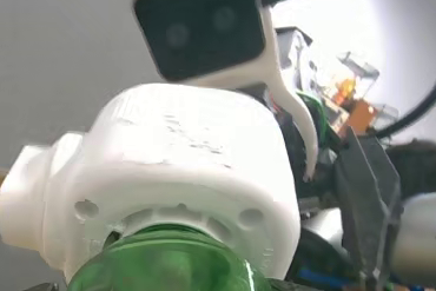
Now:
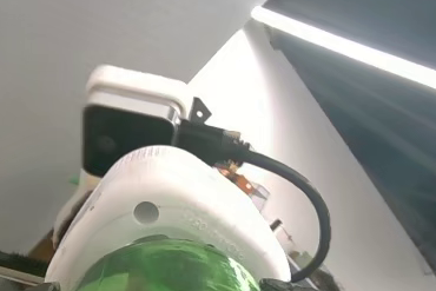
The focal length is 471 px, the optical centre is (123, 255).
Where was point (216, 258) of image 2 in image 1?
moved
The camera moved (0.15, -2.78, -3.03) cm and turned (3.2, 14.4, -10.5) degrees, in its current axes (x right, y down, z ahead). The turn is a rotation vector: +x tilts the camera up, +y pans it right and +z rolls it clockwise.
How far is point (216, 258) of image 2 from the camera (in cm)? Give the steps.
Match in image 1: it moved, so can't triangulate
Estimated depth ≈ 9.7 cm
